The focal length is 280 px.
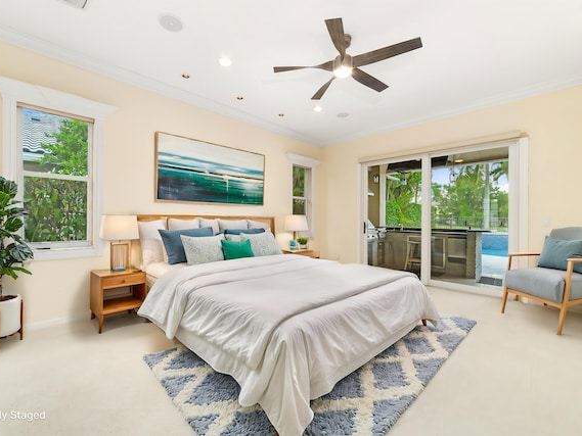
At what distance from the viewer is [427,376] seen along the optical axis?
203 cm

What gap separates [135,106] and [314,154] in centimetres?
348

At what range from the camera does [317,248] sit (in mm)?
5940

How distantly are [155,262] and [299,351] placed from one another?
234 centimetres

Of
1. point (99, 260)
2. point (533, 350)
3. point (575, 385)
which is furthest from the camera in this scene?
point (99, 260)

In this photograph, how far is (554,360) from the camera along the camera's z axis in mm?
2326

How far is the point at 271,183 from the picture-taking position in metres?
4.97

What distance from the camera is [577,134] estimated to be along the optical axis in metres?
3.45

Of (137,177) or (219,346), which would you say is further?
(137,177)

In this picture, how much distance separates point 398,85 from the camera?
140 inches

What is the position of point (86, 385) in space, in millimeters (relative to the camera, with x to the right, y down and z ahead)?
(-1387, 1135, 1826)

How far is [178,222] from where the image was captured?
3498mm

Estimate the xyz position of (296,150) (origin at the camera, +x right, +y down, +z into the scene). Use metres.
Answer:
(0.09, -1.31, 5.43)

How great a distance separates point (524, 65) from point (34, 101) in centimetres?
512

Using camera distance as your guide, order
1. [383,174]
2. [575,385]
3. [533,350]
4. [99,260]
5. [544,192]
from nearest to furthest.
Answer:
[575,385]
[533,350]
[99,260]
[544,192]
[383,174]

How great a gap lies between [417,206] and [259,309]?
4.03 metres

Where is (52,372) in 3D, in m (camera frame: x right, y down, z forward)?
(-1.75, 1.13, 1.96)

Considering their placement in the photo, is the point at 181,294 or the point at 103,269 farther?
the point at 103,269

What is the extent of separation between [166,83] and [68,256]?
7.64 feet

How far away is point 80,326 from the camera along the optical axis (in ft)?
9.10

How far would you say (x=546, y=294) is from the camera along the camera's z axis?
9.68ft

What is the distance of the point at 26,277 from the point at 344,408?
3.10 metres

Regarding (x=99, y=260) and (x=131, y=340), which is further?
(x=99, y=260)
